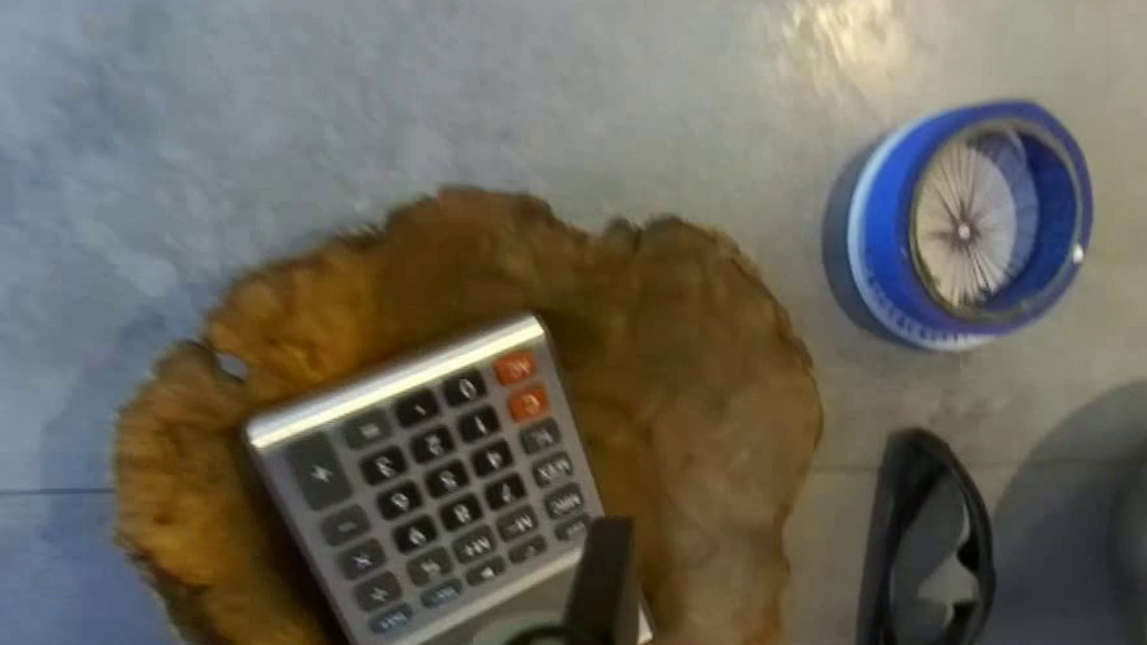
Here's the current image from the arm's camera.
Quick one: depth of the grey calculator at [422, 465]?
~34.2 cm

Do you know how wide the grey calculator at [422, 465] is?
~10.7 cm

